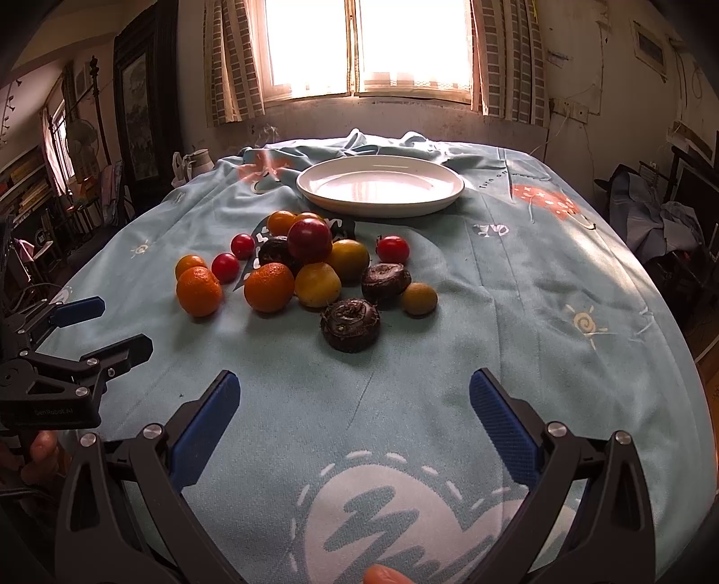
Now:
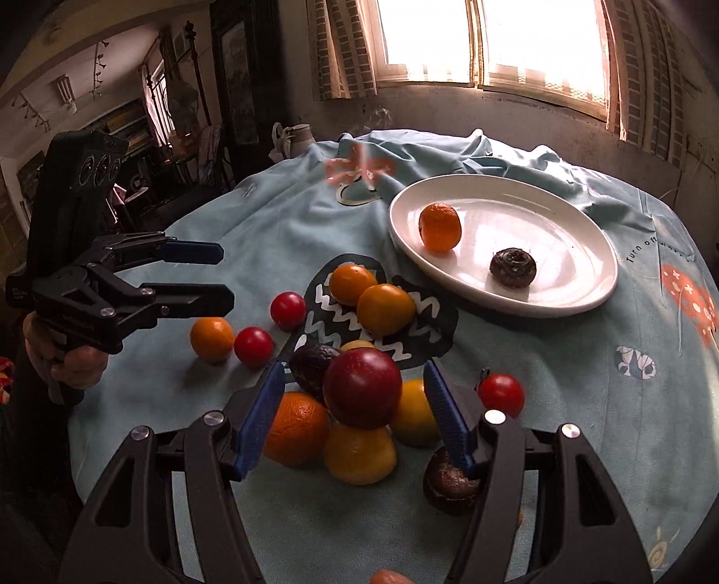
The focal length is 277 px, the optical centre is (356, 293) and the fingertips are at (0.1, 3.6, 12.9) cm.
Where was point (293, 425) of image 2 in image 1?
[270, 275]
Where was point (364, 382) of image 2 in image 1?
[311, 232]
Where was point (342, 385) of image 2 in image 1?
[298, 236]
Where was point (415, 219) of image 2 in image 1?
[314, 186]
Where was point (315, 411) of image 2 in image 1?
[282, 267]
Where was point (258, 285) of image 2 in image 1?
[211, 245]
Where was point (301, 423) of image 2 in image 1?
[275, 274]
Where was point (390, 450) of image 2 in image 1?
[334, 273]
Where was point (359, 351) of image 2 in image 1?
[303, 219]
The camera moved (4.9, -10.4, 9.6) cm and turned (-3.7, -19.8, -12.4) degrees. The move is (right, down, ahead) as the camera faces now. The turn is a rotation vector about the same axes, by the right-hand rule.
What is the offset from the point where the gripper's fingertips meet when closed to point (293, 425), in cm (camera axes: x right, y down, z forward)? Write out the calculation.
In image 1: (270, 275)
Lens distortion: too large to triangulate
Depth ~ 12.6 cm
Right of the camera ~ -3.2 cm
Down from the camera ~ 6.7 cm
From the fingertips = (right, down, depth) - fingertips = (-3.2, 6.7, 12.6) - (0.1, 3.6, 12.9) = (-3.3, 3.1, -0.3) cm
If I closed now, would that point be between the fingertips? no
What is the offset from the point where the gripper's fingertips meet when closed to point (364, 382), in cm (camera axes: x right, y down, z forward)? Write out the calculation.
In image 1: (311, 232)
Lens distortion: small
Without the rotation = (311, 232) rotated by (3.7, 19.8, 12.4) degrees = (424, 214)
Parallax in y = 214 - 382 = -168 px
Pixels from centre = 214 - 293 = -79 px
Depth = (focal length * move down - pixels from centre * move ahead) / parallax = (277 * (-10.4) - (-79) * 9.6) / (-168) = (-2880.8 - (-758.4)) / (-168) = -2122.4 / (-168) = 12.6 cm
Right of the camera ~ 0.4 cm
Down from the camera ~ 4.2 cm
From the fingertips = (right, down, depth) - fingertips = (0.4, 4.2, 12.6) - (0.1, 3.6, 12.9) = (0.3, 0.6, -0.3) cm
If I closed now, would that point be between the fingertips? yes
